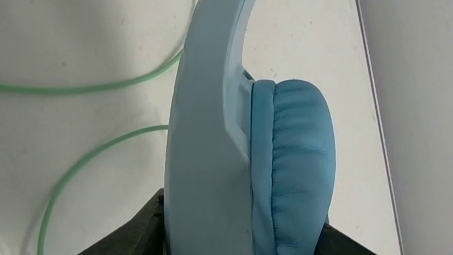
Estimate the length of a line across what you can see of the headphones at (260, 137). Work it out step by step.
Actual size ~ 4.1 cm
Edges: (168, 137), (333, 137)
Apparent size = 333 - 168 = 165 px
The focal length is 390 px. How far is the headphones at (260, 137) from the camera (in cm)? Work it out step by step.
Depth = focal length * actual size / apparent size = 390 * 4.1 / 165 = 9.7 cm
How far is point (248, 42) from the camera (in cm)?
34.9
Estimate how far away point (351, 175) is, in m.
0.49
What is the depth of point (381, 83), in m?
0.62
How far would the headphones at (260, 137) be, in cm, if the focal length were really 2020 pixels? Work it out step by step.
Depth = focal length * actual size / apparent size = 2020 * 4.1 / 165 = 50.2 cm
